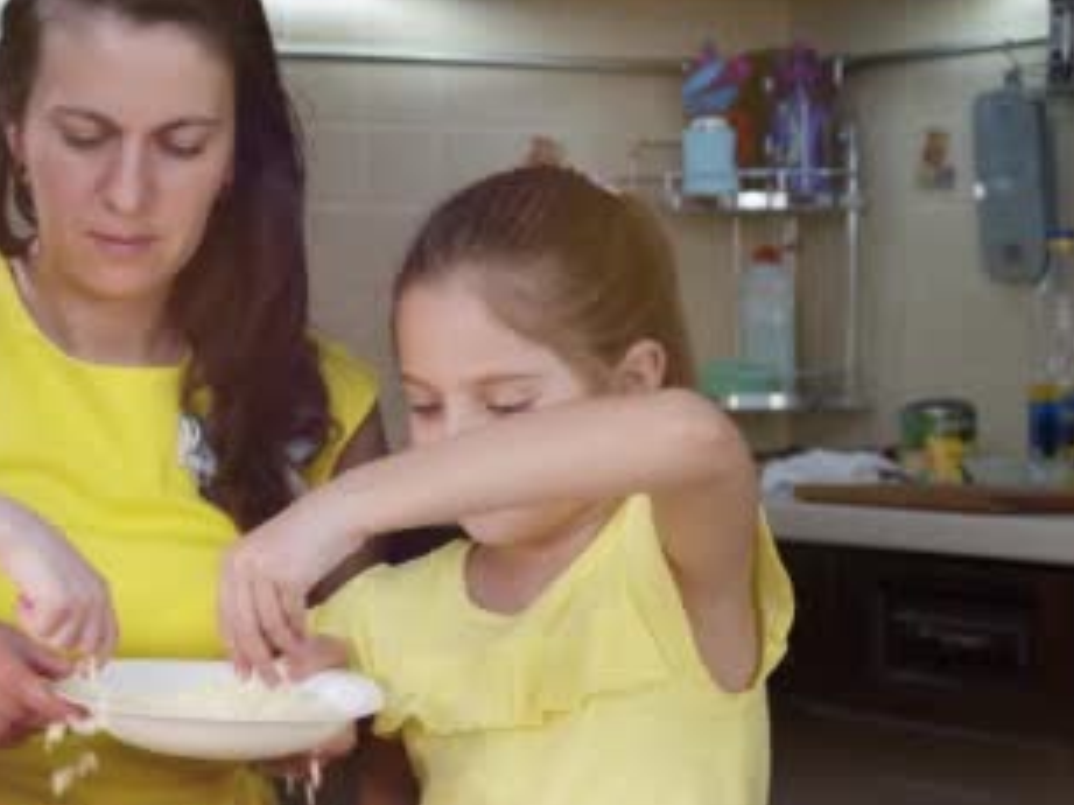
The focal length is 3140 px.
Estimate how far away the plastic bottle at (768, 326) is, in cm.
467.6
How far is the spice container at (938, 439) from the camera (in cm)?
419.1
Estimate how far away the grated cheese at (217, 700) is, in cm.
204.7
